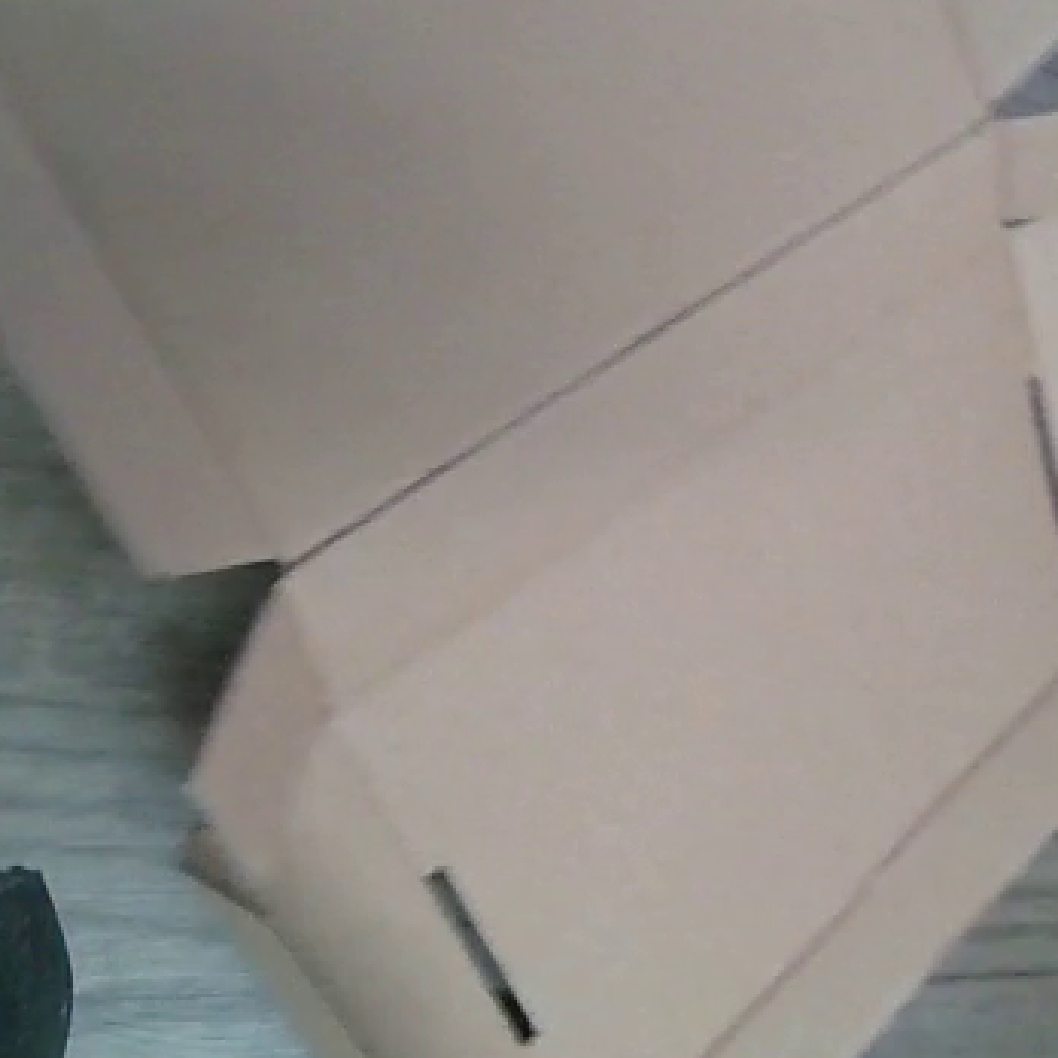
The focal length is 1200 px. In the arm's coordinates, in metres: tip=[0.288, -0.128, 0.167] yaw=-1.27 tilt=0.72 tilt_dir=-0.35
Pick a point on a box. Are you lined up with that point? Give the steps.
Box: pixel (484, 202)
Spot straight below the gripper: (290, 787)
Offset right in the picture ≈ 0.029 m
Offset up in the picture ≈ 0.100 m
Picture right, in the arm's axes = (cos(yaw), sin(yaw)) = (cos(-1.27), sin(-1.27)) = (0.296, -0.955)
Picture up, in the arm's axes = (-sin(yaw), cos(yaw)) = (0.955, 0.296)
Move = offset right × picture right + offset up × picture up = 0.029 × (0.296, -0.955) + 0.100 × (0.955, 0.296) = (0.104, 0.002) m
Target = tip + move = (0.288, -0.128) + (0.104, 0.002) = (0.392, -0.126) m
Length of the move = √(0.104² + 0.002²) = 0.104 m
Lined up (within 0.02 m)? 0.104 ≥ 0.02, so no
